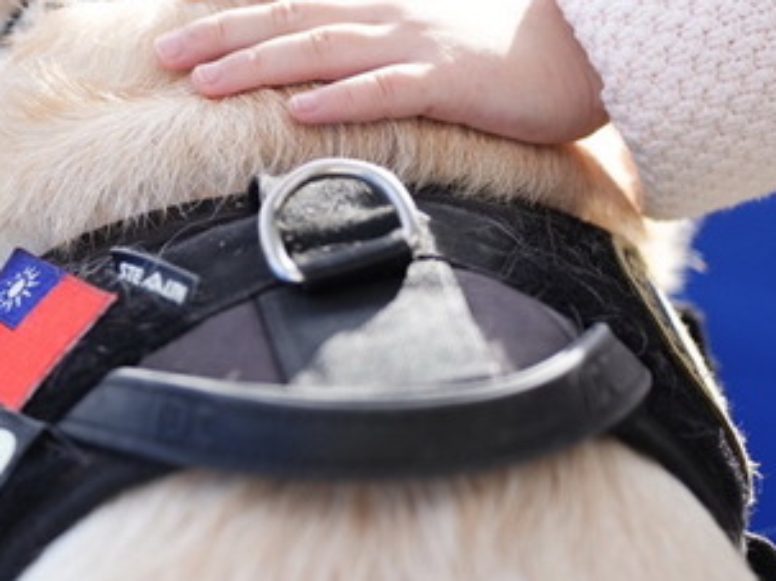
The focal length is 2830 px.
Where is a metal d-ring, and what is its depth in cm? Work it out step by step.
Pixel: (316, 175)
Opposite edges: (259, 226), (403, 185)
Size in the image = sqrt((403 - 259)**2 + (226 - 185)**2) = 150 px
True size ~ 3.8 cm
Distance = focal length * true size / size in the image = 2830 * 3.8 / 150 = 71.7 cm
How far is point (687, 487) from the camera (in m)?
0.729
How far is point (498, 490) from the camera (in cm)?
69.0
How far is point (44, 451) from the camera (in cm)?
70.6
